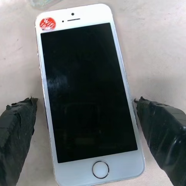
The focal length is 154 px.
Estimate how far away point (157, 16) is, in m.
0.118
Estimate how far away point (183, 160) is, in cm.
5.9
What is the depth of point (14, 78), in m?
0.112
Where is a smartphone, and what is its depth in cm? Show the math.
Location: (85, 93)
Edges: (44, 102), (128, 89)
Size in pixels = √((128 - 44)² + (102 - 89)²) = 85 px
True size ≈ 5.4 cm
Depth = focal length × true size / size in pixels = 154 × 5.4 / 85 = 9.8 cm
